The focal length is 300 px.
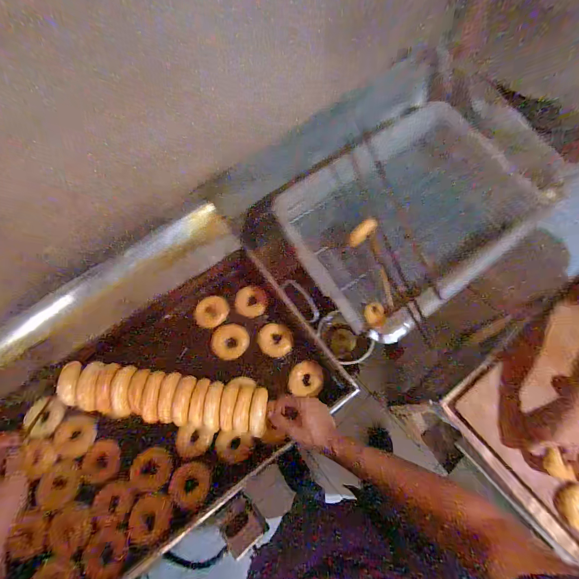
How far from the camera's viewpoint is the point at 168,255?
0.763 meters

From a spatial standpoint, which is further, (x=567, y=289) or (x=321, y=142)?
(x=321, y=142)

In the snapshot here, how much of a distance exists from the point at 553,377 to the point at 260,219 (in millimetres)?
813

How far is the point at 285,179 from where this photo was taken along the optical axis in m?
0.863

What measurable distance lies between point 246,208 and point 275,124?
240 mm

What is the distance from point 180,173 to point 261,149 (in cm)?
22.8

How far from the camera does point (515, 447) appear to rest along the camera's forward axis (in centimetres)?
68.2

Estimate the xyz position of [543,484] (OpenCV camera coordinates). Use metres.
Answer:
(0.549, 0.421, 0.659)

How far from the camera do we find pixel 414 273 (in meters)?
0.827

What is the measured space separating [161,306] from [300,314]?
357 millimetres

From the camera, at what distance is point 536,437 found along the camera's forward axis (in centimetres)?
66.7

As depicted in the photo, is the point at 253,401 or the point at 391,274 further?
the point at 391,274

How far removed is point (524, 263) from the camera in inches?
29.34

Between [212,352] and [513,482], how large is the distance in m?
0.763

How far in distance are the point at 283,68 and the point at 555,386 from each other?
1003 mm

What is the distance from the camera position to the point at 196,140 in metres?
0.724

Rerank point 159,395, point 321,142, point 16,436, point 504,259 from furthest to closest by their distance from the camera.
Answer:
1. point 321,142
2. point 504,259
3. point 159,395
4. point 16,436

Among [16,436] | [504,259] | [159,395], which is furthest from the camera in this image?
[504,259]

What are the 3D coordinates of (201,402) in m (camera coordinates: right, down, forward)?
(-0.172, 0.220, 0.593)

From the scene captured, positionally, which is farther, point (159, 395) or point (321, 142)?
point (321, 142)

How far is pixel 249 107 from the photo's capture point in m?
0.770

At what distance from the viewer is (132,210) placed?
67.4 cm

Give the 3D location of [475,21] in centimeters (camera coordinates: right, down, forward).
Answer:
(44.5, -64.1, 72.8)
